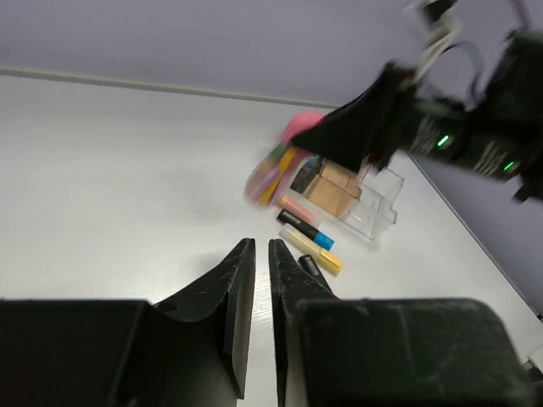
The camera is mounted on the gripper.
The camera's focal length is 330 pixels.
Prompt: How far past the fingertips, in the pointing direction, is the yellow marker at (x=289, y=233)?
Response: roughly 23.0 centimeters

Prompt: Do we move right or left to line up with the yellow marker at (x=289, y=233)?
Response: right

